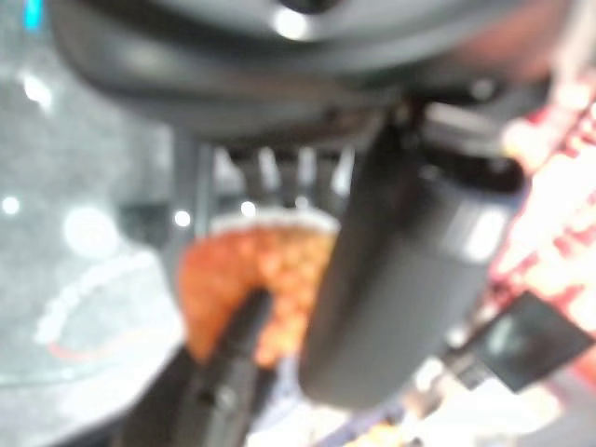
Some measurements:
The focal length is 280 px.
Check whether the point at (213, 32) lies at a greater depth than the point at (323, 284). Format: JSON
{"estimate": false}
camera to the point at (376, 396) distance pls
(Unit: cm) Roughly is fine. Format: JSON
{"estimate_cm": 8}
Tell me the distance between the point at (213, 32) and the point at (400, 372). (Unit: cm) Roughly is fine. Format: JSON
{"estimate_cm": 8}
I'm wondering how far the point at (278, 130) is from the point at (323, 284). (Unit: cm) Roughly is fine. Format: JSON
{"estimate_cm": 4}
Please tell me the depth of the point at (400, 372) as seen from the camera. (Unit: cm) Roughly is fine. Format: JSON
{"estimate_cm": 7}
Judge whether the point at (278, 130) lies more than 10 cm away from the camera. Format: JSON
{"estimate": false}
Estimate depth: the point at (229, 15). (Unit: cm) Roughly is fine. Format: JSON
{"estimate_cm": 4}
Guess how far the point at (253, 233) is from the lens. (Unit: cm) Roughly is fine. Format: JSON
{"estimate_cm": 16}
